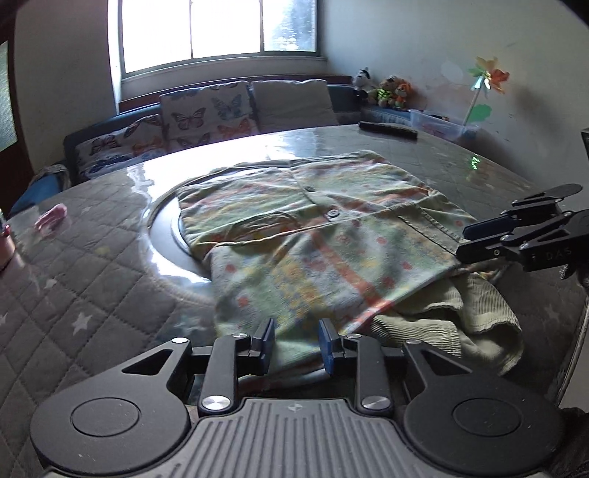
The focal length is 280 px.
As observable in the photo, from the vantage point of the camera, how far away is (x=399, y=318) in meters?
0.162

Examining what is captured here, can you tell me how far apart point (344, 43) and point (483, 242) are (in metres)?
2.833

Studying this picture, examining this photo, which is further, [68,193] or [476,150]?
[476,150]

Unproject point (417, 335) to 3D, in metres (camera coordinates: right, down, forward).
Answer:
(0.070, 0.044, 0.143)

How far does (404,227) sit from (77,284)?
1.105 feet

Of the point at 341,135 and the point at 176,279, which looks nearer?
the point at 176,279

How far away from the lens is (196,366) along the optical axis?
9.2cm

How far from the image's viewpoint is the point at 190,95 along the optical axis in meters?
1.419

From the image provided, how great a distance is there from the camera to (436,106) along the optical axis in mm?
1578

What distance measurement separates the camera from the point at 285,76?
6.965 ft

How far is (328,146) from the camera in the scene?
51.7cm

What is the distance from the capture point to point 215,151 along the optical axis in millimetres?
514

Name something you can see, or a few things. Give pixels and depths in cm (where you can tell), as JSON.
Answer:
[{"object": "dark glass turntable", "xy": [166, 235]}, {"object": "grey quilted cover", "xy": [92, 276], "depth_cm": 22.2}]

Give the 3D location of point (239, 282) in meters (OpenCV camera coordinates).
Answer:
(-0.042, 0.017, 0.196)

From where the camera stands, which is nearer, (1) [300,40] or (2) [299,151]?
(2) [299,151]

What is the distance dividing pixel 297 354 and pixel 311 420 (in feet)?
0.339

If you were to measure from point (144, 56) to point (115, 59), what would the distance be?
46.6 centimetres

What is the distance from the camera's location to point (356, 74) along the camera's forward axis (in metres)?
2.116
